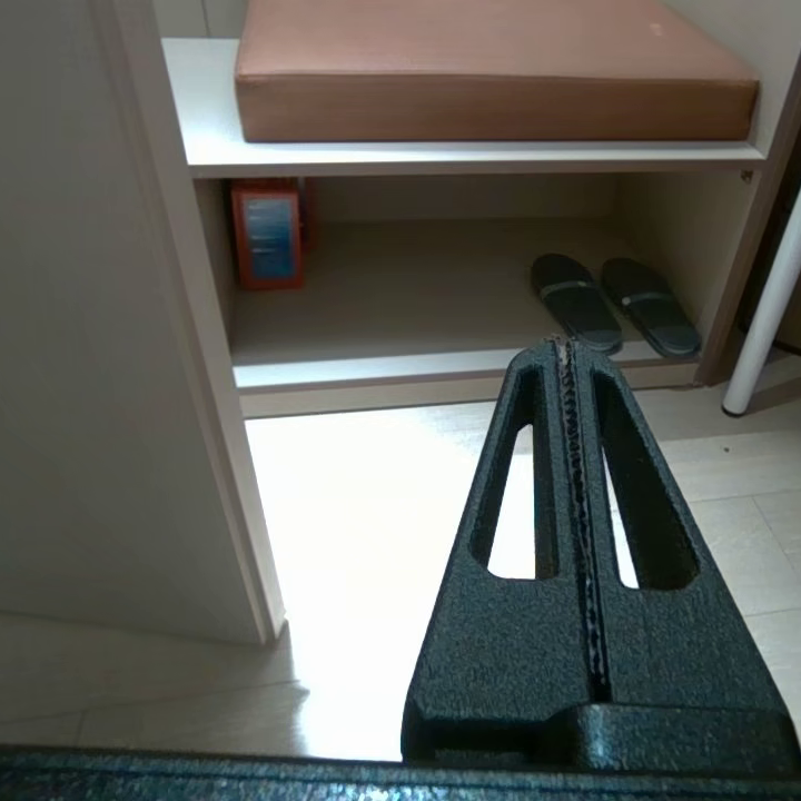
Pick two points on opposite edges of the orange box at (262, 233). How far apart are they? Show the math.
Actual size ≈ 11.1 cm
Endpoints: (234, 236), (303, 231)
Size in pixels = sqrt((303 - 234)^2 + (236 - 231)^2) = 69 px
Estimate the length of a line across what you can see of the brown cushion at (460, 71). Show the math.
Actual size ≈ 68.6 cm
Endpoints: (235, 71), (753, 71)
Size in pixels = 753 - 235 = 518 px
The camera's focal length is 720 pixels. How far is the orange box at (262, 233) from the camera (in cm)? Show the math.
Distance = focal length * actual size / size in pixels = 720 * 11.1 / 69 = 115.8 cm
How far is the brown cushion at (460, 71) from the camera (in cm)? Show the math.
Distance = focal length * actual size / size in pixels = 720 * 68.6 / 518 = 95.4 cm
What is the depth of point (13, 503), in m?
0.699
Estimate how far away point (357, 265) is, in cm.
133.4
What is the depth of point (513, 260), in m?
1.377
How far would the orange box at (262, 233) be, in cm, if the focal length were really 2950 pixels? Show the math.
Distance = focal length * actual size / size in pixels = 2950 * 11.1 / 69 = 474.6 cm
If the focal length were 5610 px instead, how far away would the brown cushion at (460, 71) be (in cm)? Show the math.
Distance = focal length * actual size / size in pixels = 5610 * 68.6 / 518 = 742.9 cm
